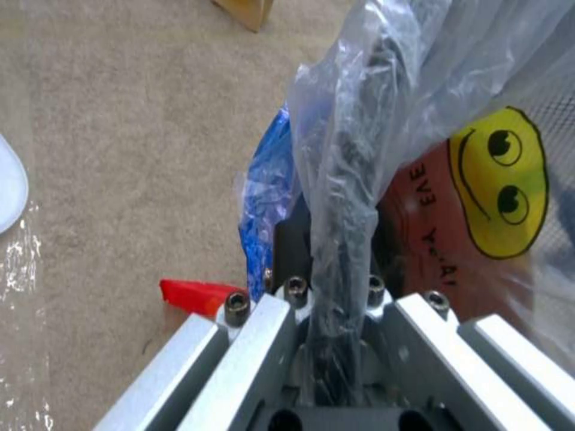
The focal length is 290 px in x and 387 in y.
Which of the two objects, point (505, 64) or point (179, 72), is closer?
point (505, 64)

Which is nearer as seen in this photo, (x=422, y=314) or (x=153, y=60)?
(x=422, y=314)

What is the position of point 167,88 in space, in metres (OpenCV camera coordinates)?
(-0.219, -0.170, 0.531)

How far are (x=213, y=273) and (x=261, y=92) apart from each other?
33.7 cm

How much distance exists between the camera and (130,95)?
493mm

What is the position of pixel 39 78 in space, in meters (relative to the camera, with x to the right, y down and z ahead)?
(-0.380, -0.155, 0.445)

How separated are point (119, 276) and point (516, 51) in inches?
15.88

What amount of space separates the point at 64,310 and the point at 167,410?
0.35 m

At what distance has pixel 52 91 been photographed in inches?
17.43

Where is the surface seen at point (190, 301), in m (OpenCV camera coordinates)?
(-0.116, 0.078, 0.348)

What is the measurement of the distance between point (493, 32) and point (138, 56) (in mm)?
579

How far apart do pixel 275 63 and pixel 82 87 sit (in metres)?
0.39

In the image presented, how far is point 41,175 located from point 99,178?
6.5cm

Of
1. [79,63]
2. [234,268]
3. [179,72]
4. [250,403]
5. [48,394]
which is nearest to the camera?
[250,403]

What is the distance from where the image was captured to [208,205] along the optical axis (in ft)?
1.49

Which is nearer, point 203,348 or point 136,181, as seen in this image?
point 203,348

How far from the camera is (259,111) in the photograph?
0.59 metres

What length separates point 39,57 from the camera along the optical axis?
0.46m

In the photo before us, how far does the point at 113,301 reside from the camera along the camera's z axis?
348 millimetres

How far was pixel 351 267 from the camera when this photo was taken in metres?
0.10

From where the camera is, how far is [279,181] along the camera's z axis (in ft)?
0.53

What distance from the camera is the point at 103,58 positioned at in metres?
0.51

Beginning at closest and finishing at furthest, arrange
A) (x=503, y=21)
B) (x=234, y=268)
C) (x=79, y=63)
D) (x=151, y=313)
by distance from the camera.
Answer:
(x=503, y=21)
(x=151, y=313)
(x=234, y=268)
(x=79, y=63)
